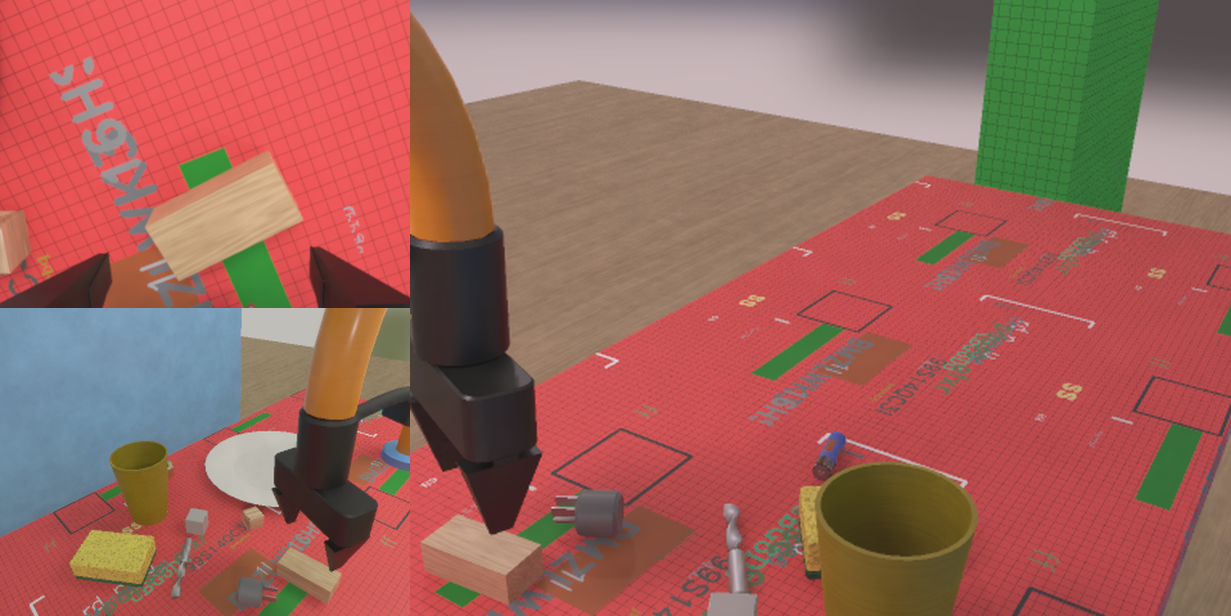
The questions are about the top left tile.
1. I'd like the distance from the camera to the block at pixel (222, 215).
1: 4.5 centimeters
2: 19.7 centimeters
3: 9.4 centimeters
2: 19.7 centimeters
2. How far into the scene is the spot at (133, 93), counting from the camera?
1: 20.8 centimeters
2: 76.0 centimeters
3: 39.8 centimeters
1: 20.8 centimeters
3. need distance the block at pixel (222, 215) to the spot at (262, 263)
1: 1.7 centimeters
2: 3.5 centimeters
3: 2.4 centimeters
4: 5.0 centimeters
4: 5.0 centimeters
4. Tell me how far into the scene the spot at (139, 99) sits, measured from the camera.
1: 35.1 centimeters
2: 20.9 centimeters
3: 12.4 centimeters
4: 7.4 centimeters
2: 20.9 centimeters
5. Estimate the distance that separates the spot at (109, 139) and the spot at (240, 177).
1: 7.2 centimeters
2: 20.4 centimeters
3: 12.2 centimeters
1: 7.2 centimeters
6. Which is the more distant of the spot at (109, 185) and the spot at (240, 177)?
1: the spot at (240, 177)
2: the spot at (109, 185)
2: the spot at (109, 185)
